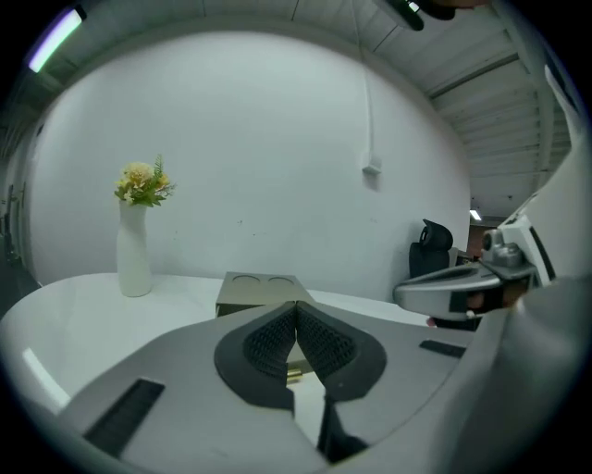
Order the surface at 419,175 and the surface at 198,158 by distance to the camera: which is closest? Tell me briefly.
the surface at 198,158
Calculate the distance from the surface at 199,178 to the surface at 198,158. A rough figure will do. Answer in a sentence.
It's about 77 mm.
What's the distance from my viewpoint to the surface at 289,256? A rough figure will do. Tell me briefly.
Maybe 531 mm.
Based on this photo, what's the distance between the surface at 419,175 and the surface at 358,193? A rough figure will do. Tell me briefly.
Looks like 571 mm.
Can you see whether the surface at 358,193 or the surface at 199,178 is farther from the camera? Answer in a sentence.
I think the surface at 358,193.
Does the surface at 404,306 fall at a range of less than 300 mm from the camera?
yes
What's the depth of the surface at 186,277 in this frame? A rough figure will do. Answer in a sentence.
The surface at 186,277 sits about 400 mm away.
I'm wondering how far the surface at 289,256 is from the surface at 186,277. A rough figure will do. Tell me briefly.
roughly 383 mm
